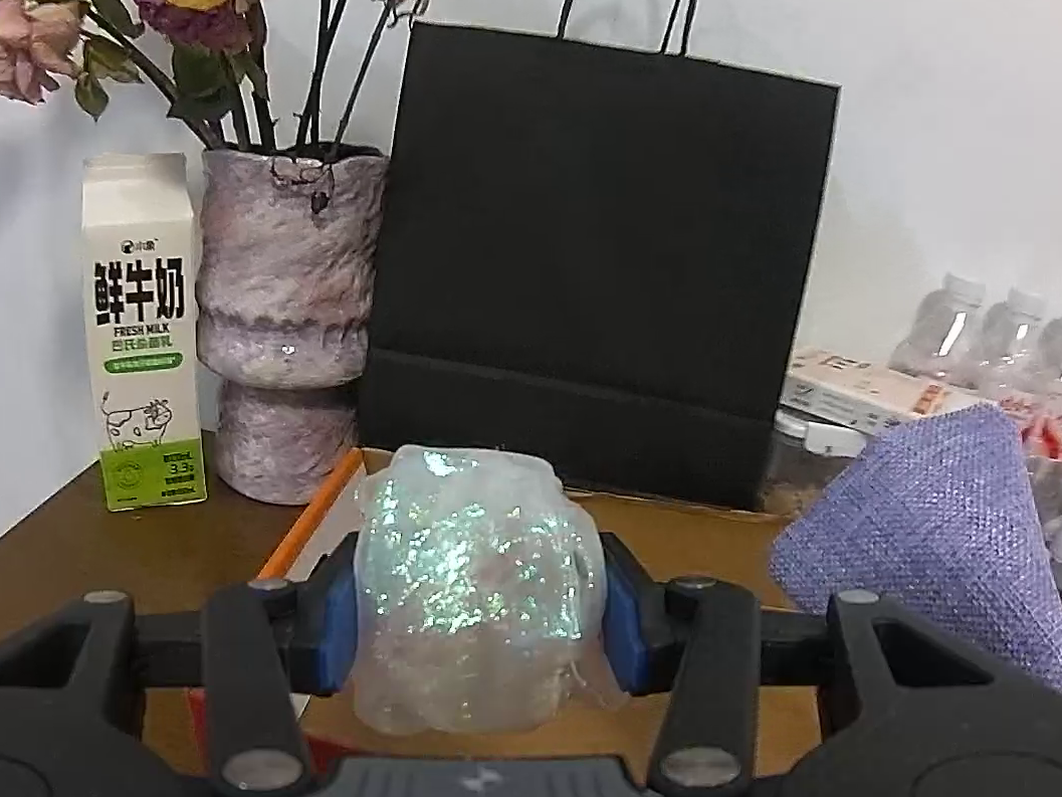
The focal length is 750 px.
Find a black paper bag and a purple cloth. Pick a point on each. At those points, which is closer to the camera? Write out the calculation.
Black paper bag: at (601, 220), depth ~ 41.9 cm
Purple cloth: at (930, 520), depth ~ 15.9 cm
Depths: 15.9 < 41.9
Answer: purple cloth
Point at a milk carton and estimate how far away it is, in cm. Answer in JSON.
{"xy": [138, 224], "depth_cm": 41.7}
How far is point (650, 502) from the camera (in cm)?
43.9
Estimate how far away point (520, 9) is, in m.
0.490
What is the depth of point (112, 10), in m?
0.405
